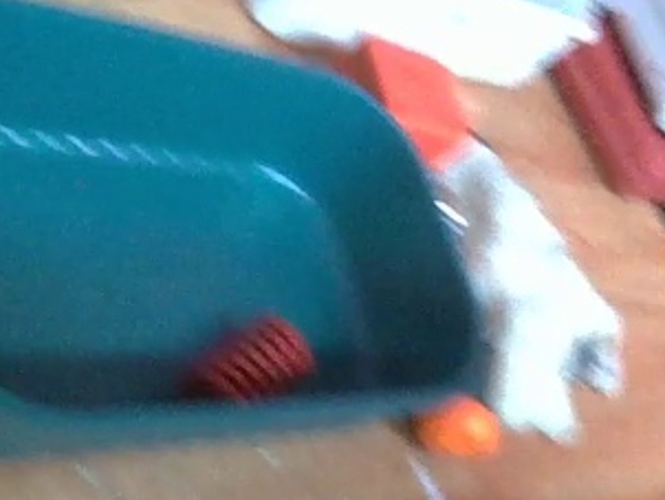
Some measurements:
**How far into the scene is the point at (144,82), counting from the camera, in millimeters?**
354 millimeters.

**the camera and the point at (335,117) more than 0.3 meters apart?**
Yes.

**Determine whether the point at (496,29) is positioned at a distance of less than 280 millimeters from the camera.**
No.

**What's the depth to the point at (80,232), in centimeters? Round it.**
34 centimeters.

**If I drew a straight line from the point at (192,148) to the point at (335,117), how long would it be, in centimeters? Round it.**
7 centimeters.

